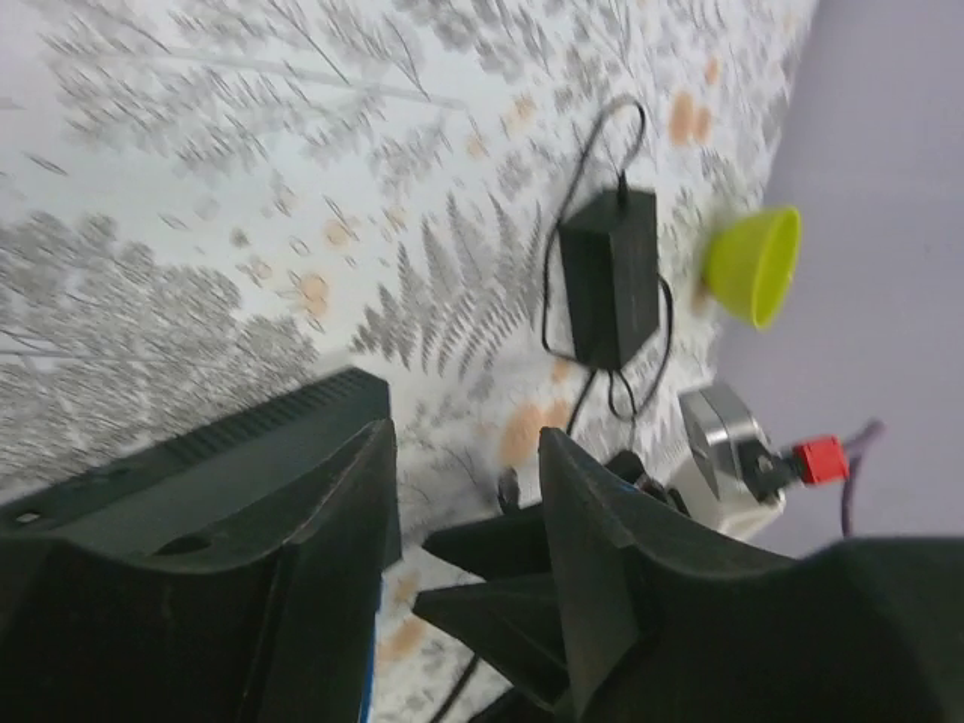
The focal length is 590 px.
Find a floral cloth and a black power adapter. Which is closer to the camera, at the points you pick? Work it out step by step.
Floral cloth: at (252, 187), depth ≈ 20.8 cm
Black power adapter: at (607, 241), depth ≈ 33.7 cm
Compare the depths: 20.8 < 33.7
Answer: floral cloth
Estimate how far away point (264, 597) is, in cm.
6.2
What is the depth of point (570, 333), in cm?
40.3
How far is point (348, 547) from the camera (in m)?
0.102
